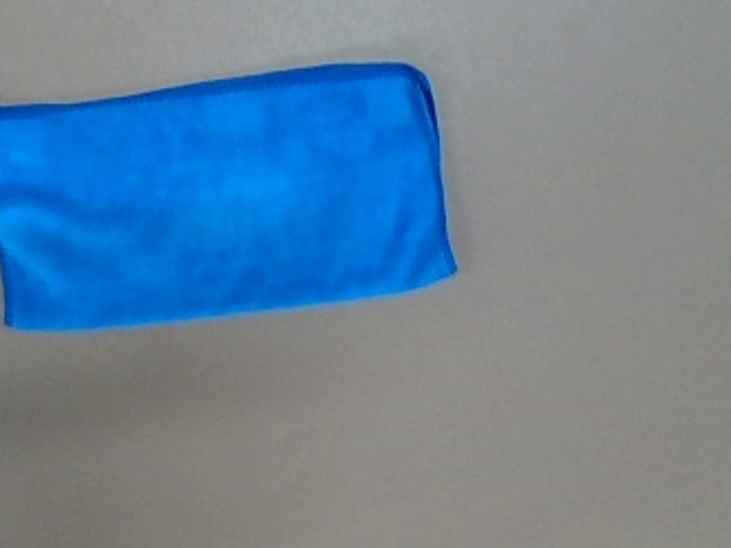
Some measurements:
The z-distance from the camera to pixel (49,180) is 20.7 inches.
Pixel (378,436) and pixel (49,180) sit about 10.9 inches from each other.
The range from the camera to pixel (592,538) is 24.6 inches.
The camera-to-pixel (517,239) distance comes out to 22.6 inches.
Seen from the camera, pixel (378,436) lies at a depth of 23.2 inches.
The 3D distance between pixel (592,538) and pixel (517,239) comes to 8.8 inches.
